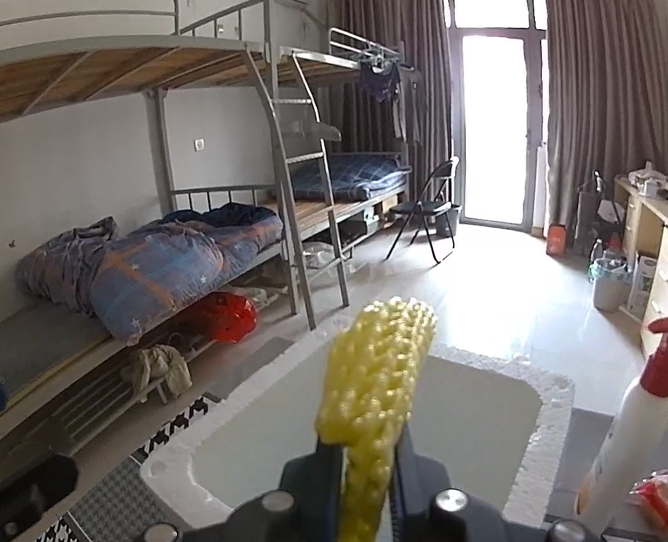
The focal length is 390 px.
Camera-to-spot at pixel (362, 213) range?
Approximately 312 cm.
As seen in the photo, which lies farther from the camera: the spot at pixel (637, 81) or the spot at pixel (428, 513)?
The spot at pixel (637, 81).
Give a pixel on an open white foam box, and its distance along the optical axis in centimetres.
(546, 403), 17 cm
